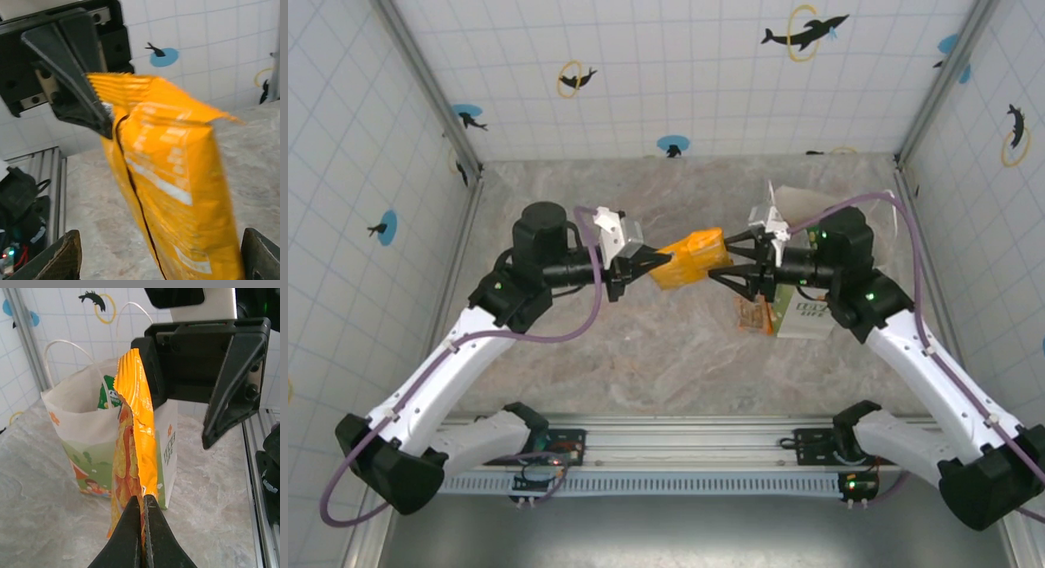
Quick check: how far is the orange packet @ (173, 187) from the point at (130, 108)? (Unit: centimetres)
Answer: approx. 4.3 cm
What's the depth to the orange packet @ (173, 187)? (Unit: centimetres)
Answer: approx. 7.7 cm
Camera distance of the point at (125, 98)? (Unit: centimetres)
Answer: approx. 10.7 cm
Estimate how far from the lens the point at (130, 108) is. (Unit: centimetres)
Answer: approx. 10.7 cm
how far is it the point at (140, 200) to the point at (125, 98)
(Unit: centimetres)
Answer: approx. 4.6 cm
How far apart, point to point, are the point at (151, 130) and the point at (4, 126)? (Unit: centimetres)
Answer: approx. 75.5 cm
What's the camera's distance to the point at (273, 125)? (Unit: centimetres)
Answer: approx. 70.4 cm
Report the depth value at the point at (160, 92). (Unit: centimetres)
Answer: approx. 9.0 cm
